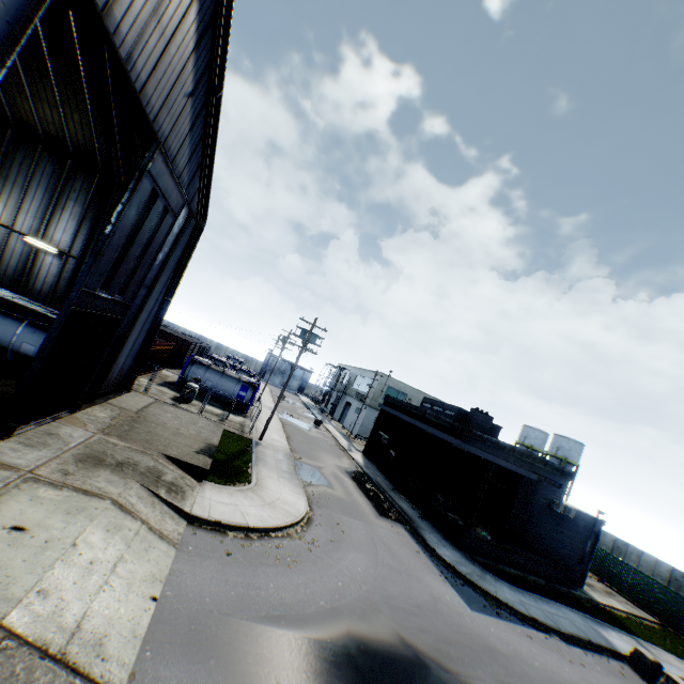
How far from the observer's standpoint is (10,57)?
5652 mm

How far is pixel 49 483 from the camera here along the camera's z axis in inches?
364

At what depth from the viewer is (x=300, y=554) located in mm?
12703

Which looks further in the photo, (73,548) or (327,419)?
(327,419)

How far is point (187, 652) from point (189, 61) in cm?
1625

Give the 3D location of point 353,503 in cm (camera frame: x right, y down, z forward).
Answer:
(68, 988, 2088)

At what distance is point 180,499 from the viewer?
12094 mm

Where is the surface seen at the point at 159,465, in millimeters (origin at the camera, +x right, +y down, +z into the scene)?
(-7089, 4802, 13305)

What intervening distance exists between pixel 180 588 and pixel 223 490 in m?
6.05

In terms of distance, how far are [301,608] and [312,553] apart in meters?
3.30

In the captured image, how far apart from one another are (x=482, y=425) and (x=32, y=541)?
1230 inches

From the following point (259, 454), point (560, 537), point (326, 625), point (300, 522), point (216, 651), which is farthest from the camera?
point (560, 537)

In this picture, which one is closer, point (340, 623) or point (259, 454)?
point (340, 623)

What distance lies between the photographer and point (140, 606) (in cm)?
754

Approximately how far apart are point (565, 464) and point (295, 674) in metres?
55.2

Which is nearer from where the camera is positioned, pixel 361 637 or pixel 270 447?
pixel 361 637

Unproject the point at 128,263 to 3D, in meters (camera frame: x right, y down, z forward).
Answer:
(-8.24, -3.03, 13.21)

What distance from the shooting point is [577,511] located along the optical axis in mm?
24109

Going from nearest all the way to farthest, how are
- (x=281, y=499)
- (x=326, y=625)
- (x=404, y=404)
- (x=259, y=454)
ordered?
(x=326, y=625) → (x=281, y=499) → (x=259, y=454) → (x=404, y=404)

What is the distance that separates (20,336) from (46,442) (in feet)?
26.4

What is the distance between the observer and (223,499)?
1377 cm

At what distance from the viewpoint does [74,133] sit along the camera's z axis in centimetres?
1698

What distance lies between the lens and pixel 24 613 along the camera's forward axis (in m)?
5.77
